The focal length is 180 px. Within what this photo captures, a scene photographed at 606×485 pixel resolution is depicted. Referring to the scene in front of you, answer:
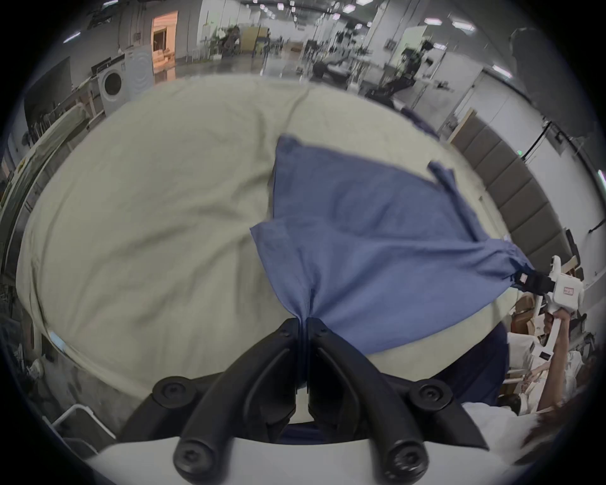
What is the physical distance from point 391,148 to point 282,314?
512 millimetres

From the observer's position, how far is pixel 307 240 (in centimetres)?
18.6

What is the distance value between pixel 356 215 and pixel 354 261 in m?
0.083

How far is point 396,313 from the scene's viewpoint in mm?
173

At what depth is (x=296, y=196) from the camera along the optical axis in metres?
0.238

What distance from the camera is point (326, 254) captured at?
180 millimetres

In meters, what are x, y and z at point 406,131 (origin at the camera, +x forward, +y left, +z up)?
(0.608, -0.461, 0.497)

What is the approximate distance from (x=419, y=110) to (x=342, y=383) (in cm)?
398.0

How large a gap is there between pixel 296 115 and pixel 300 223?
1.222ft

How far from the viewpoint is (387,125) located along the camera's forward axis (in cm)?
56.0

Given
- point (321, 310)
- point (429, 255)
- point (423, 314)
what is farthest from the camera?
point (429, 255)

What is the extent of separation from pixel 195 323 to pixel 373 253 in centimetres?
20.4

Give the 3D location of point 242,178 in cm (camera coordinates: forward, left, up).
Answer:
(24.2, 8.9, 9.5)

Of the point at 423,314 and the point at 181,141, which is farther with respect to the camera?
the point at 181,141

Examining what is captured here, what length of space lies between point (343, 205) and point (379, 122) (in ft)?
1.851

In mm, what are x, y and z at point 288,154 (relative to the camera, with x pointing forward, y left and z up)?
(283, 25, 153)

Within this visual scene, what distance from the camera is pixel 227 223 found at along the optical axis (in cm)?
20.4

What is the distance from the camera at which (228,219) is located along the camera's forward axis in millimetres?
207

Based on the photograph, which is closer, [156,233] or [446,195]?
[156,233]

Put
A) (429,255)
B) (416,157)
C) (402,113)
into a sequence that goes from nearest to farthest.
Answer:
1. (429,255)
2. (416,157)
3. (402,113)

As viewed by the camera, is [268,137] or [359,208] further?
[268,137]

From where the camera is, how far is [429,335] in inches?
7.14

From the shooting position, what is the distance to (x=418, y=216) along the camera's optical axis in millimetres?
286
